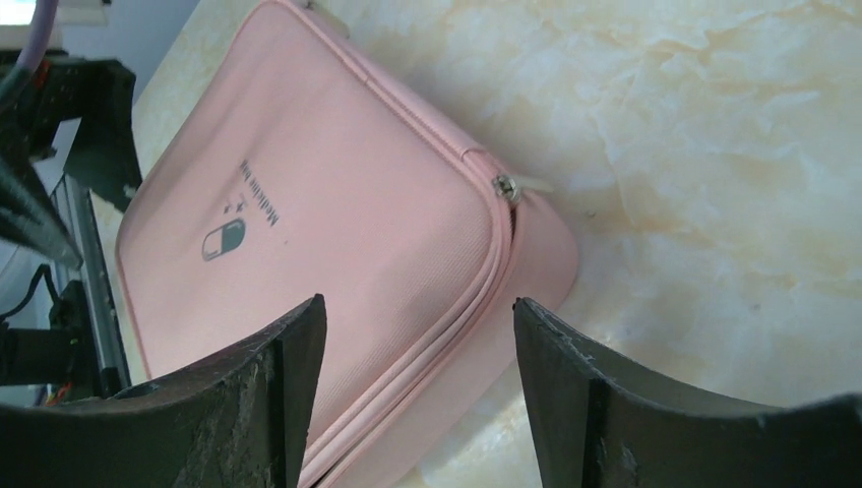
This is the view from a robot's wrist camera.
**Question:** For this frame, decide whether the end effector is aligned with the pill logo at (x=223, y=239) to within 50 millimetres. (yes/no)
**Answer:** no

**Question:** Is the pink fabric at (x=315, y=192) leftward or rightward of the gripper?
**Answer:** left

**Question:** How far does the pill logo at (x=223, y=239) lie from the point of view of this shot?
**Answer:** 239 millimetres

